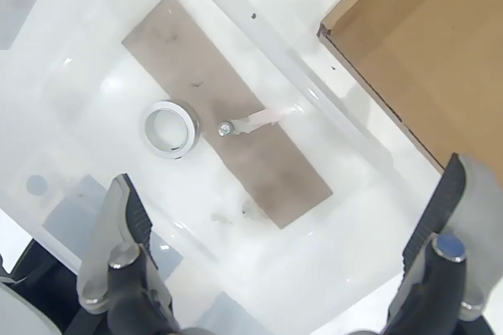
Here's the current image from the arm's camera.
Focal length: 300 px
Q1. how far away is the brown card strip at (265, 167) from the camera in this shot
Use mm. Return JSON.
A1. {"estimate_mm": 269}

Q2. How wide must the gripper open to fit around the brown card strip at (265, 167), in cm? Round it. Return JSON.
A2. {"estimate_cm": 6}

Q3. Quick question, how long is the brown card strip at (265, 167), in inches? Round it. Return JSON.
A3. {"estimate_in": 9}

